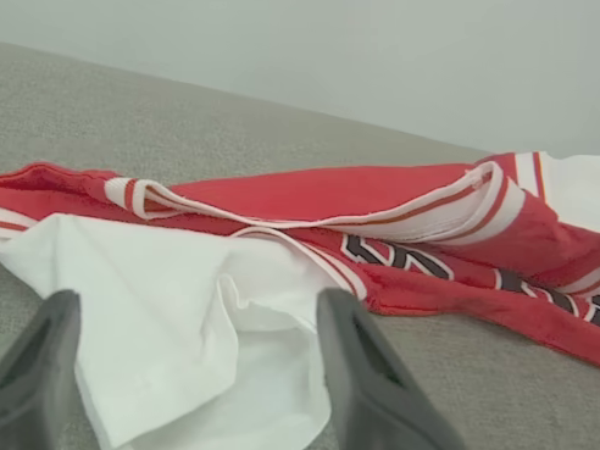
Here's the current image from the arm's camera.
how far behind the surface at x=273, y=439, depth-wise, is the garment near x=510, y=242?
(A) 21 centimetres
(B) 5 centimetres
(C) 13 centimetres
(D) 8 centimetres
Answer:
D
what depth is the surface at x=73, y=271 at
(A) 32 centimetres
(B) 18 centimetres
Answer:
B
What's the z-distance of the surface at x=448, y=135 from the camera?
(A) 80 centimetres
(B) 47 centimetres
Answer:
A
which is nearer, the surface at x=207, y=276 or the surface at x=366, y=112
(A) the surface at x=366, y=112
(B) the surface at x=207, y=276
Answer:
B
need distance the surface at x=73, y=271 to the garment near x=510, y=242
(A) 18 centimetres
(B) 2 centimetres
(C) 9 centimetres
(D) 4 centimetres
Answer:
A
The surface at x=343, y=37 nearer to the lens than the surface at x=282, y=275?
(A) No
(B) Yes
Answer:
A
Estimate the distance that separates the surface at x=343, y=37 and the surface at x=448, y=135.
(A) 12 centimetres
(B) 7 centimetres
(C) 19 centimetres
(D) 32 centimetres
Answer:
C
